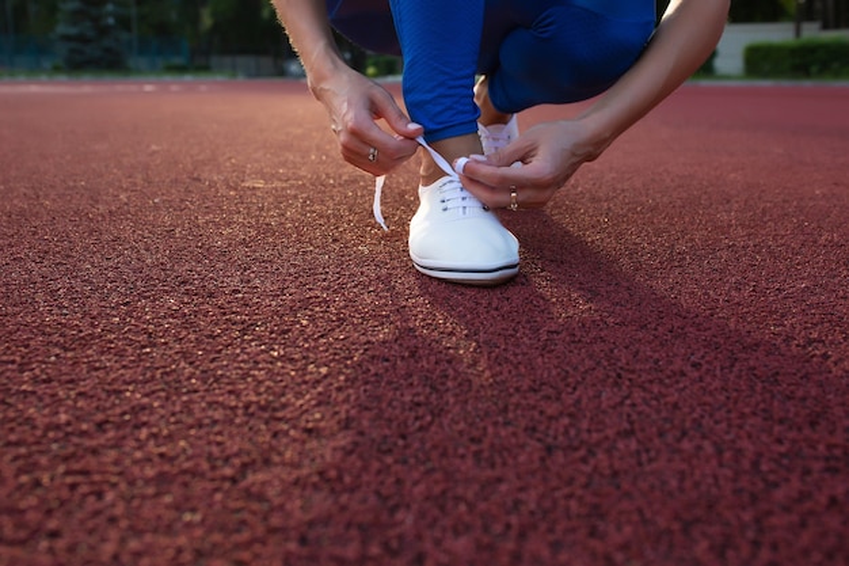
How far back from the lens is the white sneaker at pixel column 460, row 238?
94.6 cm
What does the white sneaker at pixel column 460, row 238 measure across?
8.0 cm
